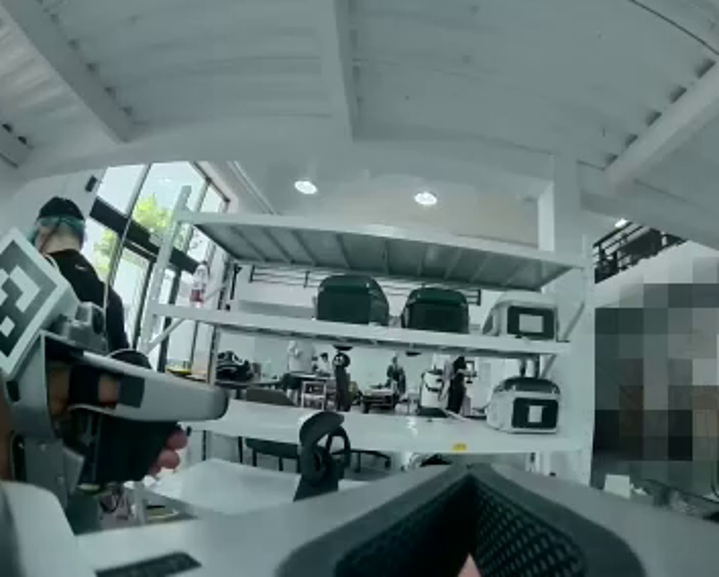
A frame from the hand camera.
Where along the depth axis is the spot at (x=538, y=264), counting from the camera? Give it in feet. Round it.
I'd estimate 4 ft.

Estimate the camera's range to the spot at (x=406, y=153). Give it in feet. Round it.
Approximately 7 ft.

Length of the straight line joining the spot at (x=601, y=113) and the spot at (x=436, y=315)? Give it in feet. Round it.
roughly 5 ft

